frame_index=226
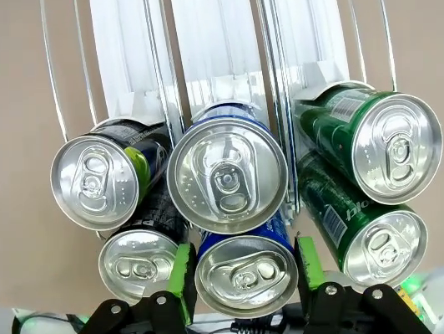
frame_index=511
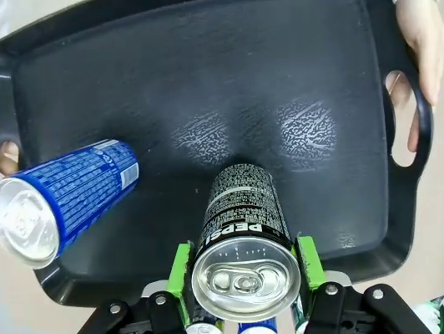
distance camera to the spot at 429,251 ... 44.3cm
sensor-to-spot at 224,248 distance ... 12.7cm
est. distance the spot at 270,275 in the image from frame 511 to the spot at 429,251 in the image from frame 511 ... 48.9cm
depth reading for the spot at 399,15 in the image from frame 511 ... 19.1cm
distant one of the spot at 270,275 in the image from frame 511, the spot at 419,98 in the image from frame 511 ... The spot at 419,98 in the image from frame 511
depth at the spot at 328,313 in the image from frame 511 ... 9.0cm
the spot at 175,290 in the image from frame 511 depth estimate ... 11.2cm
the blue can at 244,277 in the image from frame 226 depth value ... 13.2cm
